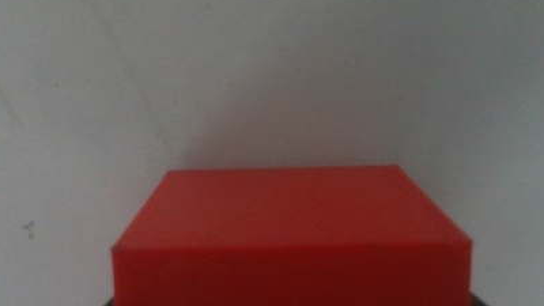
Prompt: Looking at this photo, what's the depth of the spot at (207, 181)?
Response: approximately 13.0 cm

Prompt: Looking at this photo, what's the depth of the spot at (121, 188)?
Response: approximately 14.0 cm

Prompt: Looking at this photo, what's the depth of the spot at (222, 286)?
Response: approximately 8.9 cm

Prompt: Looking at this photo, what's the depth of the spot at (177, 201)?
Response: approximately 11.5 cm

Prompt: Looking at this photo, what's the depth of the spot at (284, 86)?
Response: approximately 13.8 cm

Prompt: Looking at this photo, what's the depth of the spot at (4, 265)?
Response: approximately 14.1 cm

